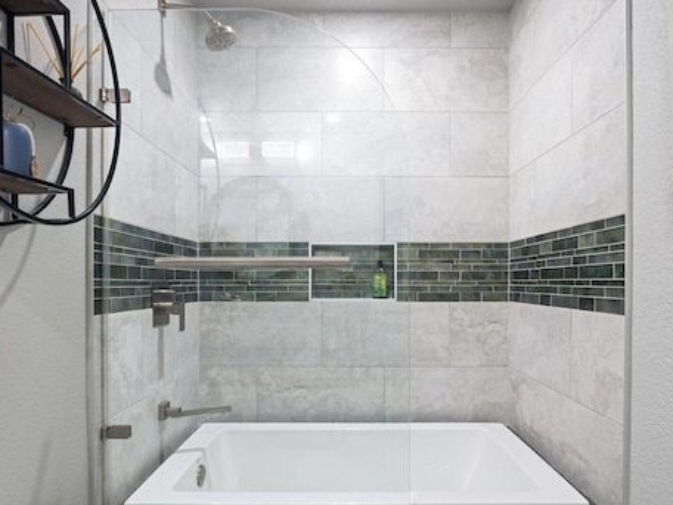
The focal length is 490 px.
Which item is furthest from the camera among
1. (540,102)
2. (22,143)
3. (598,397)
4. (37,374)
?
(540,102)

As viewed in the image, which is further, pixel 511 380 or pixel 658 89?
pixel 511 380

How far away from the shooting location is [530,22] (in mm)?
2306

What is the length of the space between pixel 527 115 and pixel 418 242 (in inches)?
30.3

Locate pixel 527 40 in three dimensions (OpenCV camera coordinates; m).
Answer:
(0.88, -0.97, 2.34)

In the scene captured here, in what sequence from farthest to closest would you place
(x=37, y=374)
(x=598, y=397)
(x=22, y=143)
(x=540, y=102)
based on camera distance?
(x=540, y=102) → (x=598, y=397) → (x=37, y=374) → (x=22, y=143)

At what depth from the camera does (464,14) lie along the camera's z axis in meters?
2.58

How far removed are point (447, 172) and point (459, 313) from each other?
28.7 inches

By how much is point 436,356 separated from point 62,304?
1.73 m

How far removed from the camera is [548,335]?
201 cm

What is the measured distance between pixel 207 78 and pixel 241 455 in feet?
4.16

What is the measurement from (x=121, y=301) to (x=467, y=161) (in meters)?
1.78

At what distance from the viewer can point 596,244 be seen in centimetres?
161

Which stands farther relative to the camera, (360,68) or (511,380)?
(511,380)

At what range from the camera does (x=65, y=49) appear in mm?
1266

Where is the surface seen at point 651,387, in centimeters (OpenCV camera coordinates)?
(86, 37, 131)

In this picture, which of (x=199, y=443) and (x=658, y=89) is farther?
(x=199, y=443)

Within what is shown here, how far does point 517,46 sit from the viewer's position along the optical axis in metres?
2.47

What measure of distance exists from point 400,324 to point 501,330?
1028mm

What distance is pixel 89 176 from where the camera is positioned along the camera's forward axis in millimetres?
1538

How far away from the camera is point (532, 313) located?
2.20m

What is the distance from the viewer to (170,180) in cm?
168

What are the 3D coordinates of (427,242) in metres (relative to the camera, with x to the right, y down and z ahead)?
(0.47, -0.04, 2.53)
